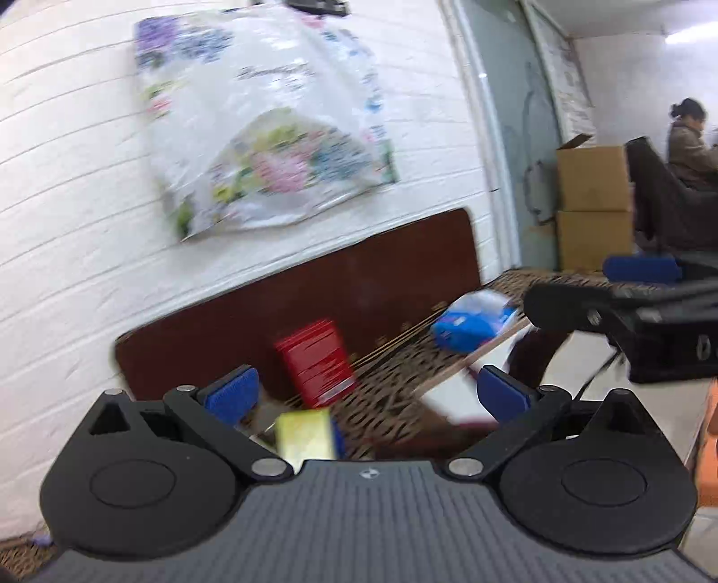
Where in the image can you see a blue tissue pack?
(471, 321)

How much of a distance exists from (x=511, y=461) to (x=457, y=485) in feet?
0.05

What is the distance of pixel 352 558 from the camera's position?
0.134 ft

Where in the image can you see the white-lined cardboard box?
(453,395)

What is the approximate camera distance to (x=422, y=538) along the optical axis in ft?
0.15

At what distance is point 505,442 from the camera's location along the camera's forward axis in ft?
0.23

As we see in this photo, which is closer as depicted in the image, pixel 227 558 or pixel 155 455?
pixel 227 558

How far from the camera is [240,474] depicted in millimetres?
63

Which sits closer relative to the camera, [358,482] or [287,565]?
[287,565]

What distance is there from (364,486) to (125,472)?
53 millimetres

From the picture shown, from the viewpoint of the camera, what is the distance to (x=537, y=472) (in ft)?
0.19

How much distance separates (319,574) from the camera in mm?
38

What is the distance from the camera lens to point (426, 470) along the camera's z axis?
2.49 inches

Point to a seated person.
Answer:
(689, 144)

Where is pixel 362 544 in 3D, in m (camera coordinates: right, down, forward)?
(-0.001, 0.040, 0.044)

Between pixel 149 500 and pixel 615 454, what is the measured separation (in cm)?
10.1

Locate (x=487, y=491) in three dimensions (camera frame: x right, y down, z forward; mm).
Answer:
(23, 39, 56)

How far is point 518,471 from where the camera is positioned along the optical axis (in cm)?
6.0

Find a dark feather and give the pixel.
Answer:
(534, 354)

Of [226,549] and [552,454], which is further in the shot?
[552,454]

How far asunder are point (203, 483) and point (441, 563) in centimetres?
4.8

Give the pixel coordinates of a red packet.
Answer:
(317,361)
